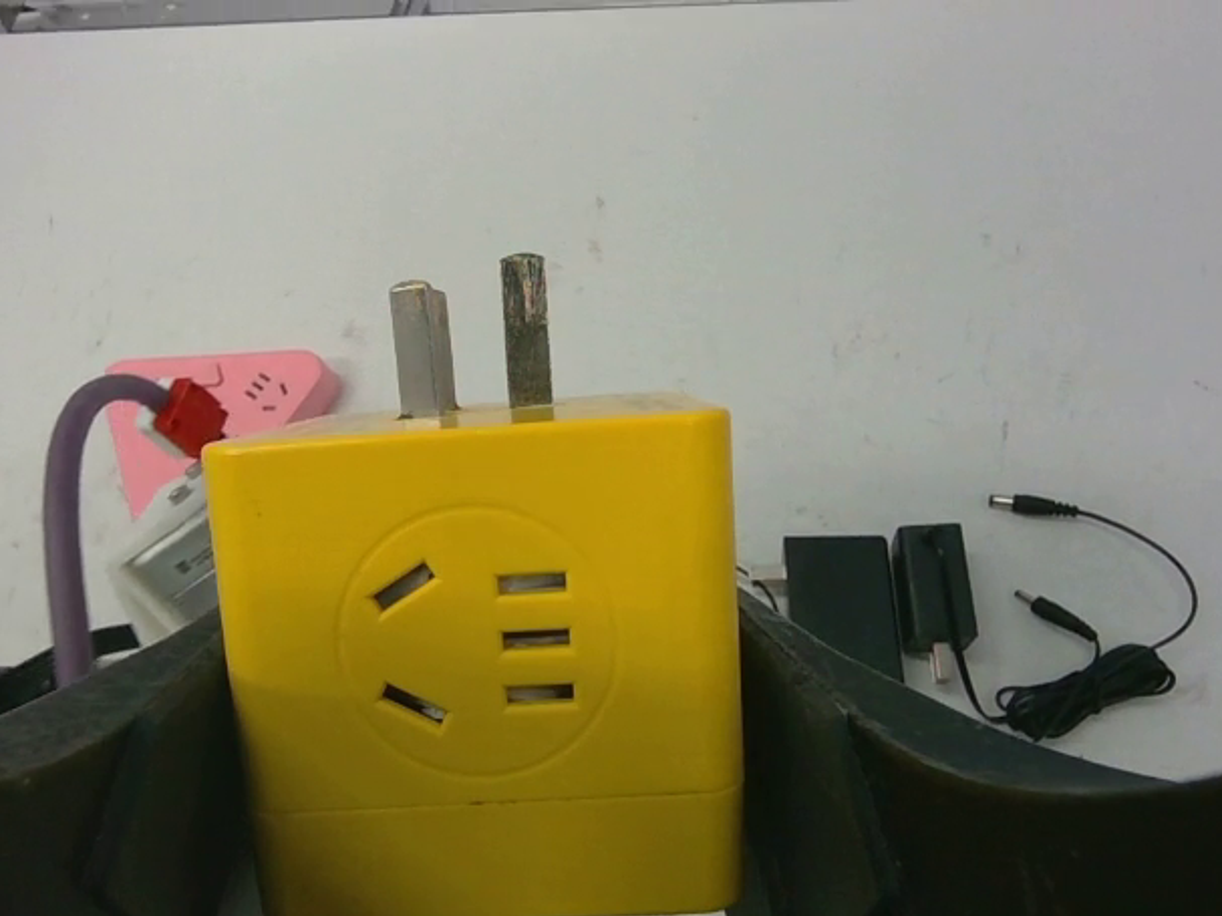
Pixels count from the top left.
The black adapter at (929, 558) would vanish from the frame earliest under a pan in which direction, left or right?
left
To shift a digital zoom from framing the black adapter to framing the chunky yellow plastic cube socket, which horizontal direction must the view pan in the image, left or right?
left
